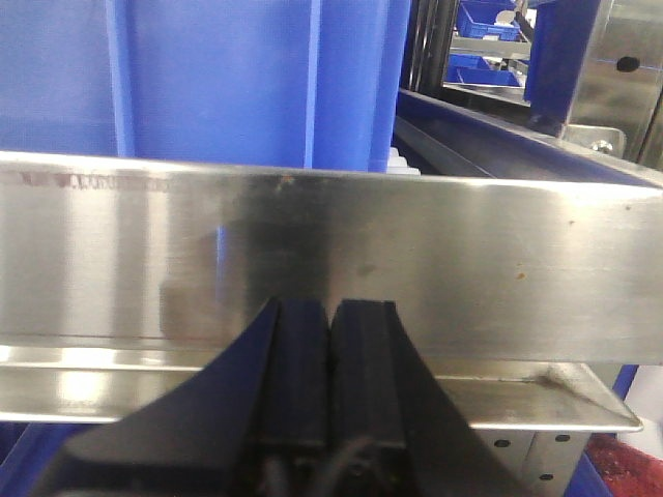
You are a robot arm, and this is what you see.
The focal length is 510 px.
From this vantage point, how far off is the point at (521, 426), in centimeters? Use a full sentence. The distance between the lens and the point at (521, 426) is 20.3cm.
From this vantage point, how far off is the point at (179, 346), in centimeters? Use a full sentence. The distance between the lens and the point at (179, 346) is 18.3cm.
From this vantage point, how far off is the point at (612, 63), in centimeters? Use a full sentence. The distance between the lens and the point at (612, 63) is 25.1cm.
From this vantage point, how far off is the point at (614, 74), in centimeters? Use a full sentence. The distance between the lens and the point at (614, 74) is 25.3cm.
From this vantage point, how far off is the point at (361, 223), in centimeters? Use a full sentence. The distance between the lens and the point at (361, 223) is 17.1cm.
From this vantage point, how far off is the point at (145, 31), in centimeters? Use a full sentence. The distance between the lens and the point at (145, 31) is 15.9cm.
Camera-to-point at (104, 109) range, in centimeters? Use a full sentence. Looking through the camera, the point at (104, 109) is about 17.2cm away.
